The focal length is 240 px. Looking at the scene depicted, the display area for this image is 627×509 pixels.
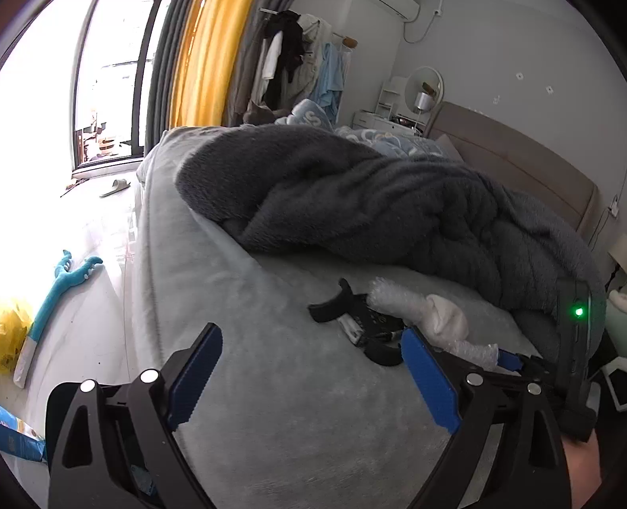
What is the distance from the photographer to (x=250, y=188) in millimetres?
274

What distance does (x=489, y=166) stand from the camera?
4.496 ft

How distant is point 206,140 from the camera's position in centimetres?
26.7

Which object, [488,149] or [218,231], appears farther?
[488,149]

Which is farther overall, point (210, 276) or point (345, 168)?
point (345, 168)

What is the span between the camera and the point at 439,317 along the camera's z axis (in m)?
0.220

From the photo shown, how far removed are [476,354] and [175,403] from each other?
25.0cm

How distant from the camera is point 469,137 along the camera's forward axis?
1480mm

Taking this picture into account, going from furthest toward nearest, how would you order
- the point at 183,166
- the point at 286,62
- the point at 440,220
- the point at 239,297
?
the point at 286,62, the point at 440,220, the point at 183,166, the point at 239,297

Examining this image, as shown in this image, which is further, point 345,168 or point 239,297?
point 345,168

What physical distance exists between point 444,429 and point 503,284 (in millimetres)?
308

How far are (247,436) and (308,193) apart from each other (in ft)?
0.799

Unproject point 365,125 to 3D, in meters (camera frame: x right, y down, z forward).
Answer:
(0.520, -1.293, 2.172)

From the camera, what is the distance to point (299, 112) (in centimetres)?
63.6

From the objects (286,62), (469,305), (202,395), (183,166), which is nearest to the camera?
(202,395)

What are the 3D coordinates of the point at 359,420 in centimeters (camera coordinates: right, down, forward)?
(3.4, 12.1, 14.6)

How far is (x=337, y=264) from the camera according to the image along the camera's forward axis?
329mm

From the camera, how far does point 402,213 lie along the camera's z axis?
12.05 inches

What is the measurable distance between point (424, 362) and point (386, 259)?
0.826 ft

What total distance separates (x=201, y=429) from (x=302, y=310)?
0.145 metres

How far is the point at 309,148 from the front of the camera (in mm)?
297

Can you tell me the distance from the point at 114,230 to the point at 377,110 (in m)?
2.583

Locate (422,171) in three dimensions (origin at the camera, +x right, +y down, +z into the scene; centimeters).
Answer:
(16.8, -12.9, 33.8)
